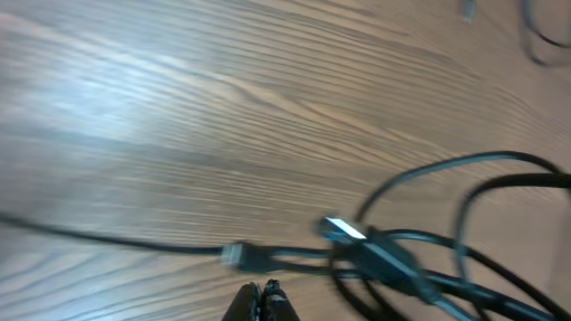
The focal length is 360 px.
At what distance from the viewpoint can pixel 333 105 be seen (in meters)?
0.403

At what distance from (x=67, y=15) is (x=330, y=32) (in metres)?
0.246

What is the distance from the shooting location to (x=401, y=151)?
0.484 m

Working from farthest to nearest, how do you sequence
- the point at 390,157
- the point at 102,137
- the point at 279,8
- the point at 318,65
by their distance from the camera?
1. the point at 390,157
2. the point at 318,65
3. the point at 279,8
4. the point at 102,137

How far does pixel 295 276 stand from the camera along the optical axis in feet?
1.321

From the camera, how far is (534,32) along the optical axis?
0.661 m

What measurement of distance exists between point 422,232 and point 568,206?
0.583m

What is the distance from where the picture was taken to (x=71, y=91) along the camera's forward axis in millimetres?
253

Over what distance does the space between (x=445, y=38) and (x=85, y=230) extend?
0.491 metres

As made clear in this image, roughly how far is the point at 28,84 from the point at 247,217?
0.211 metres

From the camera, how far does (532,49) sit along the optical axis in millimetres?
664

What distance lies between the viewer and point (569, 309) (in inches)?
33.84

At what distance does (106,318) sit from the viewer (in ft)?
0.940

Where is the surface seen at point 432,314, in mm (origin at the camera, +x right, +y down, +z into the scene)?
(239, 251, 591)

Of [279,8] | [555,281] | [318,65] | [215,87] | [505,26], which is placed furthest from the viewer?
[555,281]

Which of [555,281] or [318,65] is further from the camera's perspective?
[555,281]

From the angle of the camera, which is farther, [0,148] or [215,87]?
[215,87]

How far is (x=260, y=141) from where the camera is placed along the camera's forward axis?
0.353 meters

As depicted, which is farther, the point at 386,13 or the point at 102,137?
the point at 386,13

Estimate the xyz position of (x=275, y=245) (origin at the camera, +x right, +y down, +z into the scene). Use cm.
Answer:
(-1.0, 9.0, 38.2)

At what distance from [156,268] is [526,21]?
0.697 meters

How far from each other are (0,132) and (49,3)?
0.304ft

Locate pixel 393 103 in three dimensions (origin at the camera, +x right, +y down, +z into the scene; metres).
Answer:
(0.134, -0.070, 0.462)
